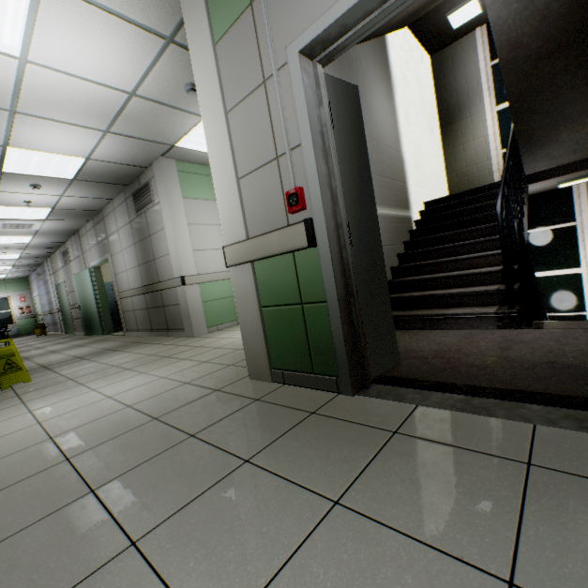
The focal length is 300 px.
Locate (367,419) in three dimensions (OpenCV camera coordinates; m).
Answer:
(0.38, 0.66, 1.58)

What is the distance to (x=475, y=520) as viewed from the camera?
89 cm

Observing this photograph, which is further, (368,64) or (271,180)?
(368,64)

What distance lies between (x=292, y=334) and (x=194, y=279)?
12.9 ft

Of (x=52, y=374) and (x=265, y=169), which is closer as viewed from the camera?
(x=265, y=169)

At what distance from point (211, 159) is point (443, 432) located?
2.44 metres

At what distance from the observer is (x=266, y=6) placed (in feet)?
6.19

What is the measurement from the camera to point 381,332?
7.17ft

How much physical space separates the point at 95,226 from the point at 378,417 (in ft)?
30.3

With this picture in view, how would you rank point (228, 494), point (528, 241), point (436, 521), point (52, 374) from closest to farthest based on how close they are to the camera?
point (436, 521)
point (228, 494)
point (52, 374)
point (528, 241)

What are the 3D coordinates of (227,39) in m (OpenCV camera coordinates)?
(-0.48, -1.83, 2.16)

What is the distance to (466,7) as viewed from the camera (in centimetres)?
543

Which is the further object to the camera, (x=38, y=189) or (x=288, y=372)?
(x=38, y=189)

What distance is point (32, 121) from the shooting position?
12.4 ft

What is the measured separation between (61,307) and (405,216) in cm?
1402

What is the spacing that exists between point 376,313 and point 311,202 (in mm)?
912

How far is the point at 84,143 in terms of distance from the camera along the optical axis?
448 centimetres

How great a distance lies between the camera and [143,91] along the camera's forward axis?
360cm

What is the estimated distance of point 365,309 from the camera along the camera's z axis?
209 centimetres

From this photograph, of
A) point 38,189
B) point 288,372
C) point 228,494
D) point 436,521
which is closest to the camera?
point 436,521

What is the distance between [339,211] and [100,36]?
2924 mm

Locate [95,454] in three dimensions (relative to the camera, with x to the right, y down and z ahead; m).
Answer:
(-1.13, 0.91, 1.70)

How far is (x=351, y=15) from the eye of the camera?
1569 millimetres
